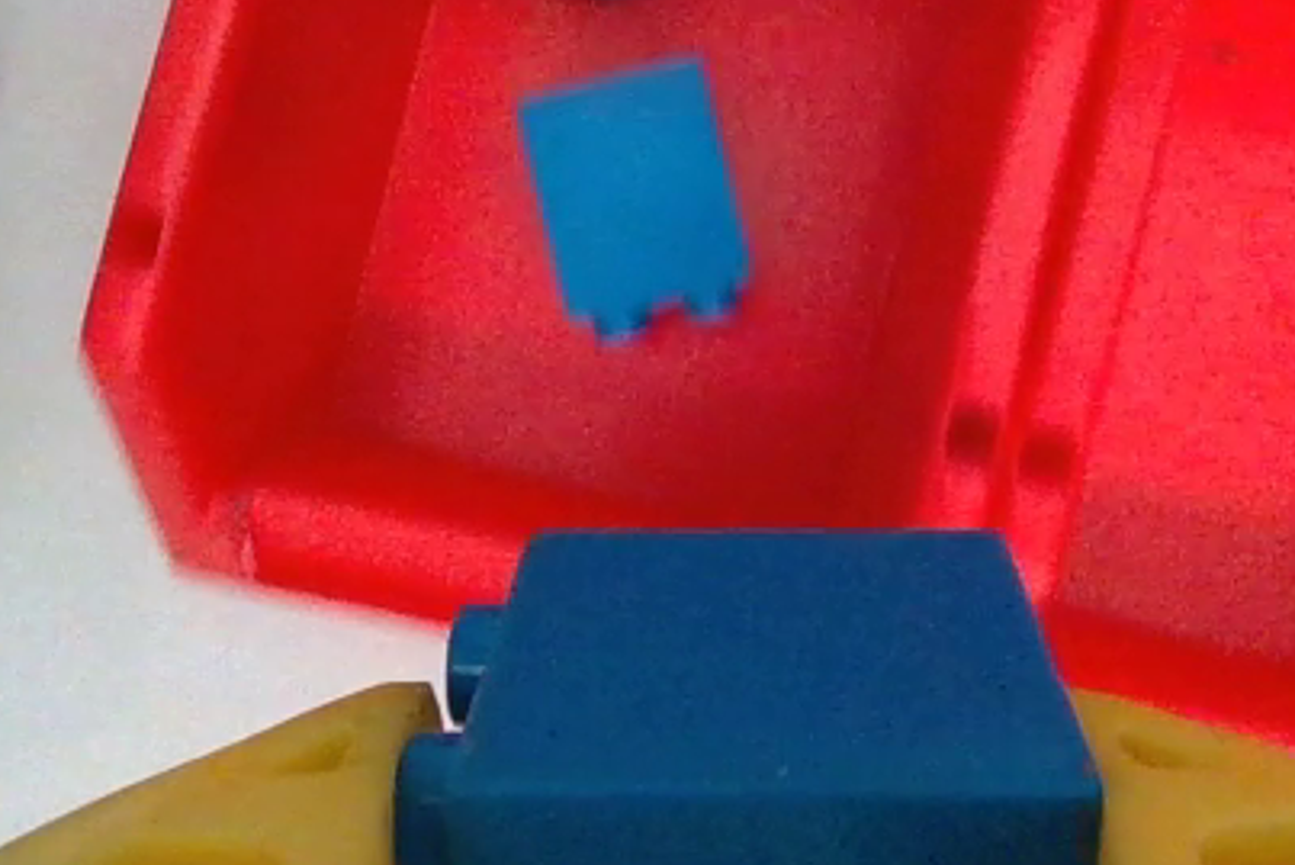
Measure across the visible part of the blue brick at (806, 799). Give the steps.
Real size: about 4.3 cm
Edge pixels: (396, 799), (1100, 799)
Size in the image = 1100 - 396 = 704 px
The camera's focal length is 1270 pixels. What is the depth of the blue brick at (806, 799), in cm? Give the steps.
Depth = focal length * real size / size in the image = 1270 * 4.3 / 704 = 7.8 cm
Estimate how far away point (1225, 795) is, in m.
0.073
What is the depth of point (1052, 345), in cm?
16.3
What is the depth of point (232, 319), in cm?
19.0
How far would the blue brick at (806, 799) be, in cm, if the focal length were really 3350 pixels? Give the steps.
Depth = focal length * real size / size in the image = 3350 * 4.3 / 704 = 20.5 cm
